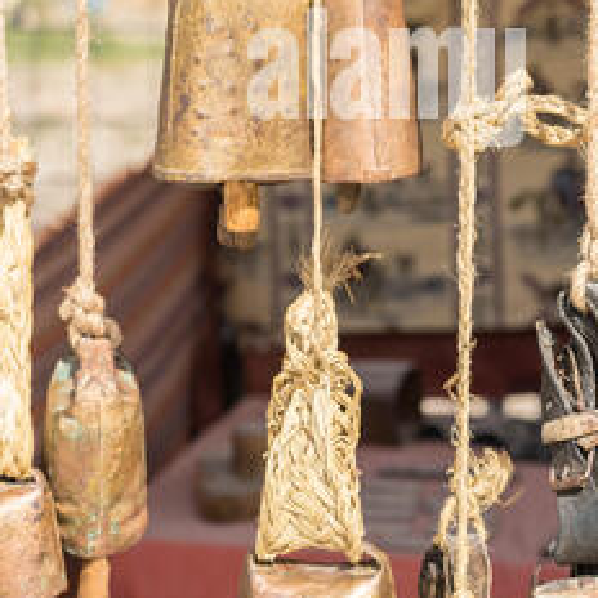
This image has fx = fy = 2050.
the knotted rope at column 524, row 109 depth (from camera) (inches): 40.3
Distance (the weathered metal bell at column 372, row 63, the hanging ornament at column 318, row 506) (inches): 8.7
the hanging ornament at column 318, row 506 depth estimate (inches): 39.4
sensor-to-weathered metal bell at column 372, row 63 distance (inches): 40.8
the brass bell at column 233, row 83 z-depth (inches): 39.4
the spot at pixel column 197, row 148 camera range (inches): 39.2
